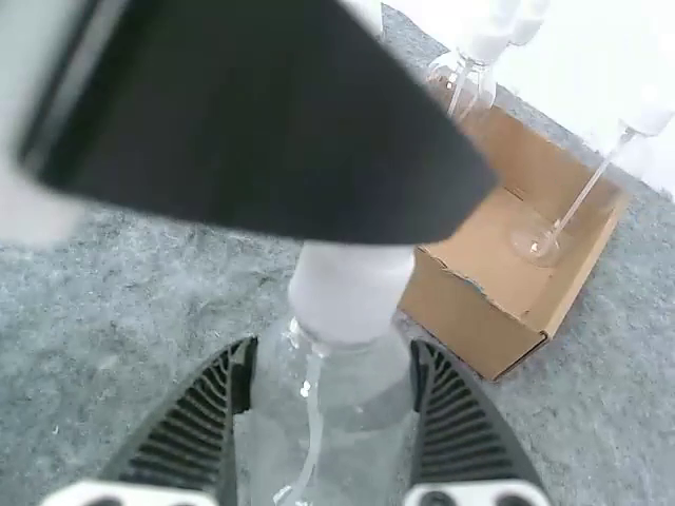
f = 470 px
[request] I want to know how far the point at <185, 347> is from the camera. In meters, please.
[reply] Roughly 0.236 m
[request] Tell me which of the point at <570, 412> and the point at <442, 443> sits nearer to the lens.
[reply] The point at <442, 443>
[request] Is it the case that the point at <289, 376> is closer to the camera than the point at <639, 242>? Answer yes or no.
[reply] Yes
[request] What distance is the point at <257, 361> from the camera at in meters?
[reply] Roughly 0.116 m
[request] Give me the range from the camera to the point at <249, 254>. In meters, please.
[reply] Roughly 0.281 m
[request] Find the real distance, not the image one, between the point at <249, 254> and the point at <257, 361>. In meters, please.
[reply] Roughly 0.171 m
